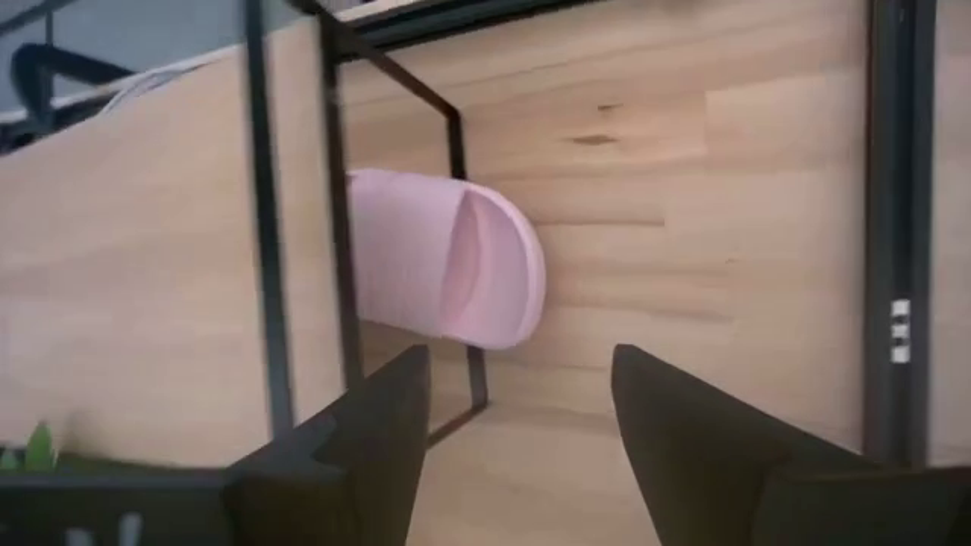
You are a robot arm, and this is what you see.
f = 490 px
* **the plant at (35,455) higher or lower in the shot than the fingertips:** lower
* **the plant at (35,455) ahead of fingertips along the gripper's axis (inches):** 5.0
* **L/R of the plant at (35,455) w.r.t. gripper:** left
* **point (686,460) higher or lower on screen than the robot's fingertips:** lower
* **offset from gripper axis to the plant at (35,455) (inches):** left: 10.4; down: 5.4
